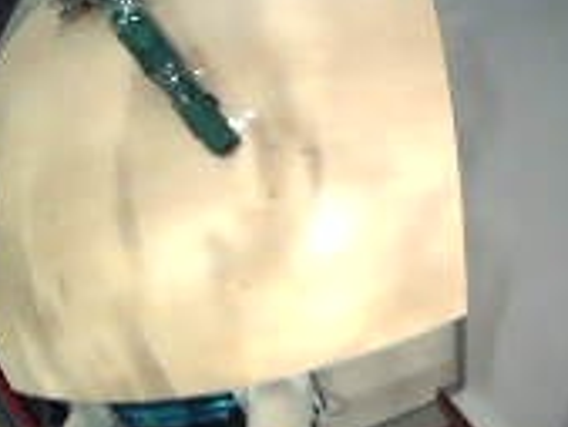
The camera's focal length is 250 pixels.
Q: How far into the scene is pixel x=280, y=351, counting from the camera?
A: About 33.4 cm.
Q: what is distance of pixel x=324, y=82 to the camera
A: About 28.7 cm.
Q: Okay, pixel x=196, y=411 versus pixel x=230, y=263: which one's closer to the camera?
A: Pixel x=230, y=263.
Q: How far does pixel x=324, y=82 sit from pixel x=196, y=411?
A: About 59.0 cm.
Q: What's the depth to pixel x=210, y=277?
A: About 32.3 cm.
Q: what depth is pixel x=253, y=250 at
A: About 31.6 cm.
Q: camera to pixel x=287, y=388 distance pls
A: About 36.1 cm.
